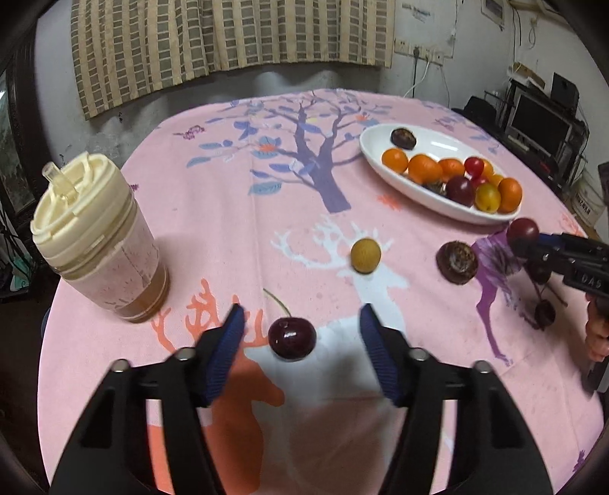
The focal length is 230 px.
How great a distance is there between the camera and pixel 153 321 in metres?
0.157

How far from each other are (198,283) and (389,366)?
0.157 metres

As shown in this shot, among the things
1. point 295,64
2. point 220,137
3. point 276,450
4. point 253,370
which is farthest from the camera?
point 295,64

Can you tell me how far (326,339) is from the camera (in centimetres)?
15.1

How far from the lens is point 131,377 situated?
0.055 m

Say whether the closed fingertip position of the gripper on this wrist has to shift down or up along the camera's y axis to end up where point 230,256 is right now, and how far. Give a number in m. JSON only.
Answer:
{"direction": "up", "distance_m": 0.030}

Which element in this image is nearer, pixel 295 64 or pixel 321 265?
pixel 321 265

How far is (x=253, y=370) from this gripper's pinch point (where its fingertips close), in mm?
52

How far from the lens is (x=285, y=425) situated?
0.112 metres

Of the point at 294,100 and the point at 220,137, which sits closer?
the point at 220,137

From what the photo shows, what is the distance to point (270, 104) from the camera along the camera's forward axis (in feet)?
1.575

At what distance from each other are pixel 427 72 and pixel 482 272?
1.296 metres

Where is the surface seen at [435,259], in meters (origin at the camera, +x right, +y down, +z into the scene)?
(0.124, 0.008, 0.192)

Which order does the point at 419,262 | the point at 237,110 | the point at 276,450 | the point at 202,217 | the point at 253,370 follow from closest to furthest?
the point at 276,450 < the point at 253,370 < the point at 419,262 < the point at 202,217 < the point at 237,110

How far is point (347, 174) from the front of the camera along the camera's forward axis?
277mm

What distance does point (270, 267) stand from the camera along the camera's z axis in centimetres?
18.9

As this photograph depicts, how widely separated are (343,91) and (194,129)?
0.422 meters

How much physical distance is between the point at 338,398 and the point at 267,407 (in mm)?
44

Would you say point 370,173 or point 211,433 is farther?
point 370,173

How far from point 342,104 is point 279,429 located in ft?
1.963

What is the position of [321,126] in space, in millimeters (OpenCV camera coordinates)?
(37, -226, 386)

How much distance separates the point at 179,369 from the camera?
0.208ft

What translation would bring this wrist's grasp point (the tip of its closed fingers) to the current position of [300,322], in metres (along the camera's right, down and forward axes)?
(0.000, 0.008, 0.006)

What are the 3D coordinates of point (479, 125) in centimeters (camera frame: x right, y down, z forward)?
(95.0, -66.8, 84.2)

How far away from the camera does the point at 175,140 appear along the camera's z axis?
372 mm

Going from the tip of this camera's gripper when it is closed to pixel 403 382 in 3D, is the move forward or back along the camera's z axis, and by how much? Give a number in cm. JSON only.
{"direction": "back", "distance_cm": 6.8}

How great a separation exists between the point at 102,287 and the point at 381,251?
0.221m
